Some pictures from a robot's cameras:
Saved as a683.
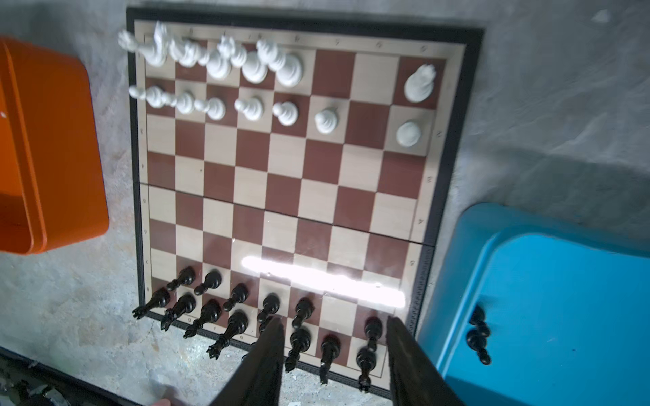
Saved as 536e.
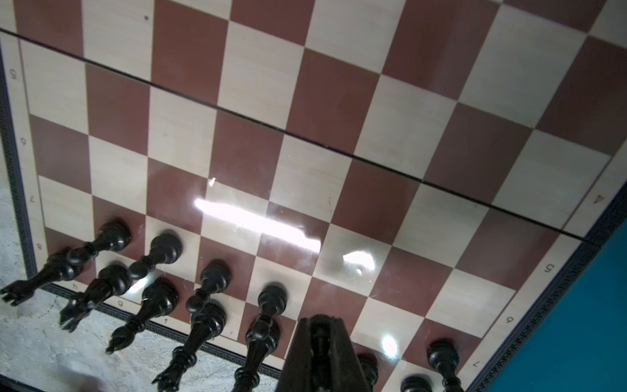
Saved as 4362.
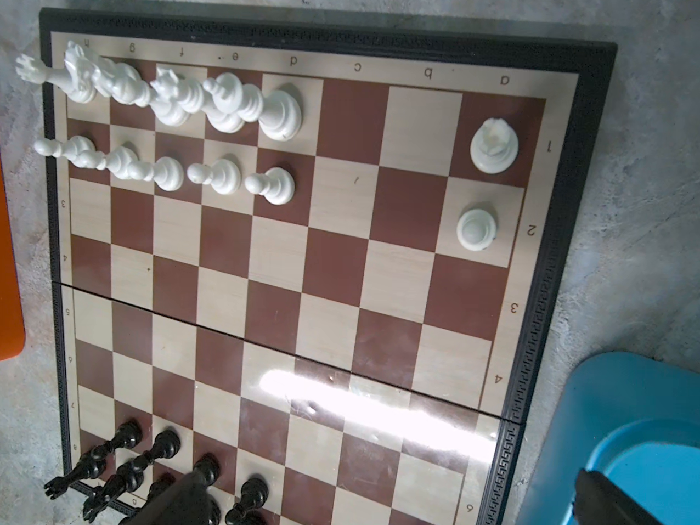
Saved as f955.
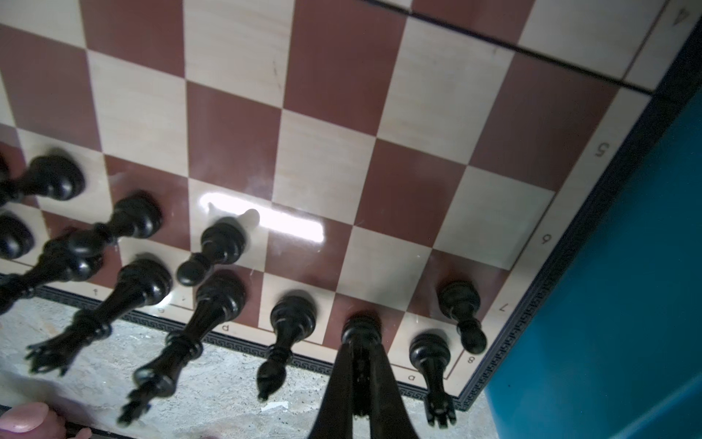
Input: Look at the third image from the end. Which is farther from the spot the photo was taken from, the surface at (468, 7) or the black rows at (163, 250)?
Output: black rows at (163, 250)
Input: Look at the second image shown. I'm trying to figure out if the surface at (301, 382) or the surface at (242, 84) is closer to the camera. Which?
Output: surface at (301, 382)
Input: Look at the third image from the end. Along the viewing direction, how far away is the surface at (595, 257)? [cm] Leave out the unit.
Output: 10.9
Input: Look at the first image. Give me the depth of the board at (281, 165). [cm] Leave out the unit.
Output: 19.3
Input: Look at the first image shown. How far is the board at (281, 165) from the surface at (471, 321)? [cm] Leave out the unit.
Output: 19.7
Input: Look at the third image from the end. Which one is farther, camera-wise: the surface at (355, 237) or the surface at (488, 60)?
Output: surface at (355, 237)
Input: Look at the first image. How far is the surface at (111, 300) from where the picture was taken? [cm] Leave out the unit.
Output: 28.7
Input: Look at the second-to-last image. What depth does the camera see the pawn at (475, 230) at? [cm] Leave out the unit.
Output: 14.4
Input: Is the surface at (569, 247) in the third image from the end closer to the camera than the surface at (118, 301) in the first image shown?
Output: yes
